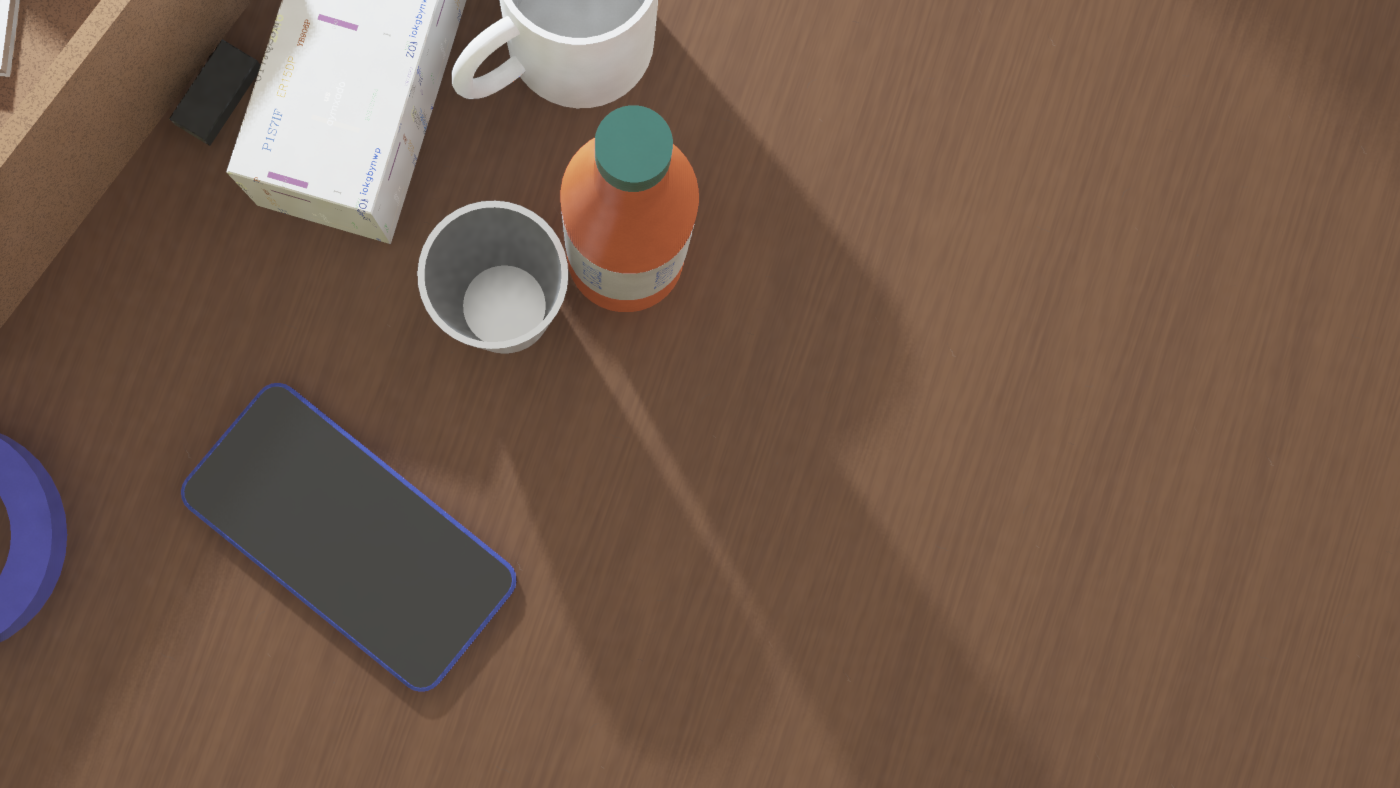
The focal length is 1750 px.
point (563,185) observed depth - 75.5 cm
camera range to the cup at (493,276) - 88.7 cm
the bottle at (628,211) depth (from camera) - 71.4 cm
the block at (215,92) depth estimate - 87.9 cm
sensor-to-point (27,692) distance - 85.7 cm
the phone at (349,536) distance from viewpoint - 86.5 cm
